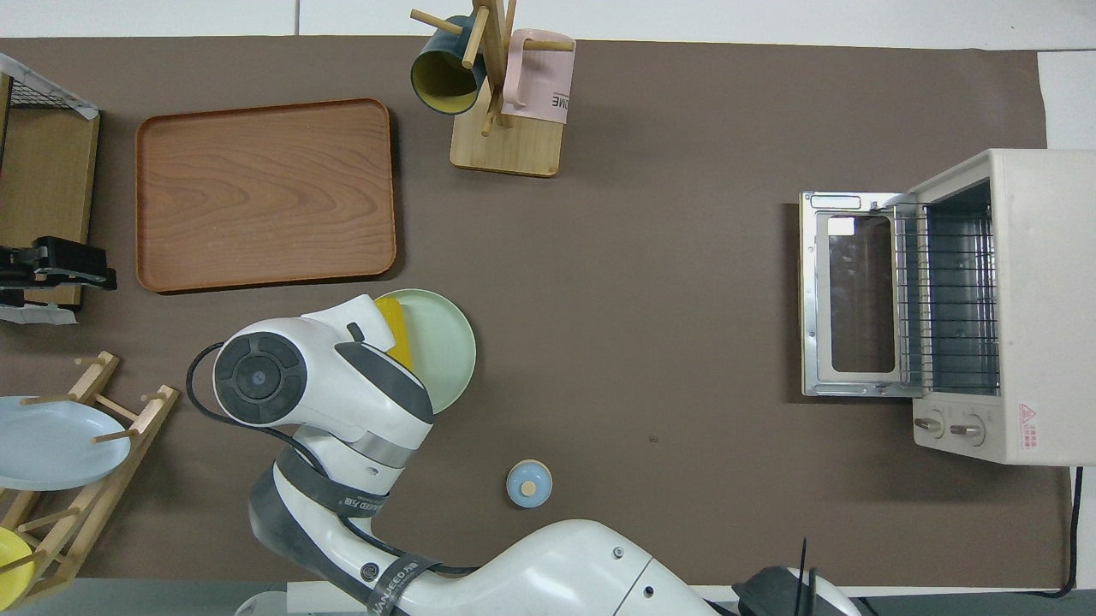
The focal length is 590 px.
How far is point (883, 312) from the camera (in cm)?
84.3
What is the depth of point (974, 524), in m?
0.821
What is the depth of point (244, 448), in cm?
82.5
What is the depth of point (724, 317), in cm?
85.0
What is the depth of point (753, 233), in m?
0.866
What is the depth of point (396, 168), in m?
0.864
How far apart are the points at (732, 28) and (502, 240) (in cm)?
47.6
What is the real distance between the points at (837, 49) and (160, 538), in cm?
120.9
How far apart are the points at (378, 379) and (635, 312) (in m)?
0.448
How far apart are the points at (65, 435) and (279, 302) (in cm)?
31.0
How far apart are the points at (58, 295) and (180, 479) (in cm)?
31.7
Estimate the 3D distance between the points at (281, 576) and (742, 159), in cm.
89.0
